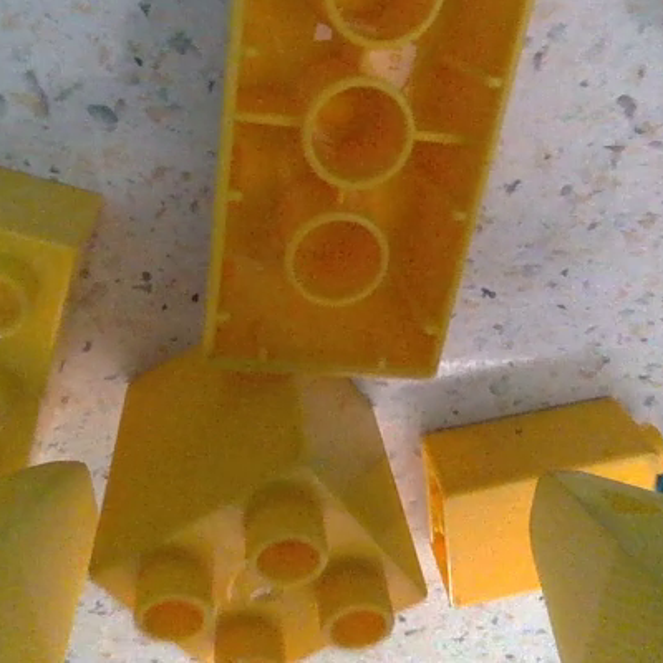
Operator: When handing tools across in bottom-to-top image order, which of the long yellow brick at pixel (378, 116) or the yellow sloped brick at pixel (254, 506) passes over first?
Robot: The yellow sloped brick.
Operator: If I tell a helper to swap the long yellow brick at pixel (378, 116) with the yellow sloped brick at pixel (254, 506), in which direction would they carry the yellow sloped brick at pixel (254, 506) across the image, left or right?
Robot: Right.
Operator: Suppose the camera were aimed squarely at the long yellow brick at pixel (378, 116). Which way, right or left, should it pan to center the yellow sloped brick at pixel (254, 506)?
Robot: Left.
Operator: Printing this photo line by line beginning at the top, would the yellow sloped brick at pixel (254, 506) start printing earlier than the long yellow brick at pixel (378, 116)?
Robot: No.
